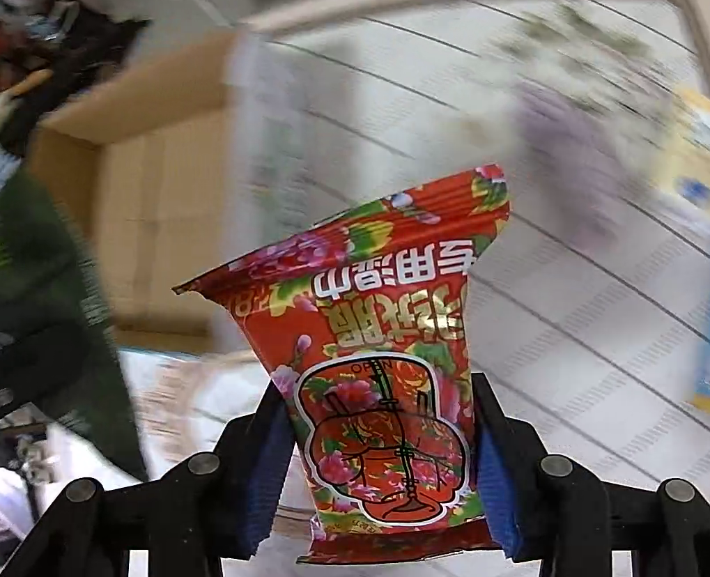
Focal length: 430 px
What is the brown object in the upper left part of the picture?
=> It is an open cardboard box.
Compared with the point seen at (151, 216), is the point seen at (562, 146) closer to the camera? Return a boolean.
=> True
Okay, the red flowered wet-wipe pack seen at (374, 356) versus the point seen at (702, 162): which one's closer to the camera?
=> Comparing how far the red flowered wet-wipe pack seen at (374, 356) and the point seen at (702, 162) are from the camera, the nearer is the red flowered wet-wipe pack.
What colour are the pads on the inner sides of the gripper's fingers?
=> The pads are blue.
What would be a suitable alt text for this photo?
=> A gripper holds up a brightly patterned packet above a cluttered surface with dark diagonal lines.
